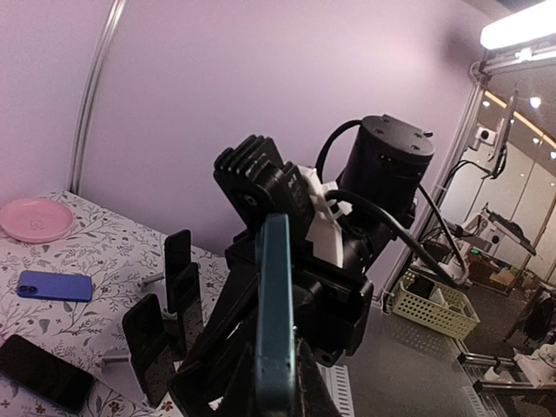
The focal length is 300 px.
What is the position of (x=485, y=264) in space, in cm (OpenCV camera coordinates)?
(340.6, 97.3, 391.6)

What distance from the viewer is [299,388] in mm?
64

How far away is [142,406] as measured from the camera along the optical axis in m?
0.308

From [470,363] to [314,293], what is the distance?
31.11 inches

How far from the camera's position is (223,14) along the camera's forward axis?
0.650 metres

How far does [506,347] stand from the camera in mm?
2255

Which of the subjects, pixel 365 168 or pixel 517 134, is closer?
pixel 365 168

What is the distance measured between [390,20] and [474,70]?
25.9 cm

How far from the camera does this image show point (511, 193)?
3490 mm

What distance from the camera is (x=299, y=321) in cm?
15.2

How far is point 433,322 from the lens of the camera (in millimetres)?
744

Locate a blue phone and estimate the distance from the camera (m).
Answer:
(54, 285), 0.422 m

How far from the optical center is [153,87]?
2.344 feet

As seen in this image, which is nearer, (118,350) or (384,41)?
(118,350)

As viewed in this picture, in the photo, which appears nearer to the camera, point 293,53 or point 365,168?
point 365,168

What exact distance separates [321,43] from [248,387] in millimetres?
748

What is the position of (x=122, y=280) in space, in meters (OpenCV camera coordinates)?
(-0.310, 0.153, 0.534)

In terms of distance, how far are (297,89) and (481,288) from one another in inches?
188.26
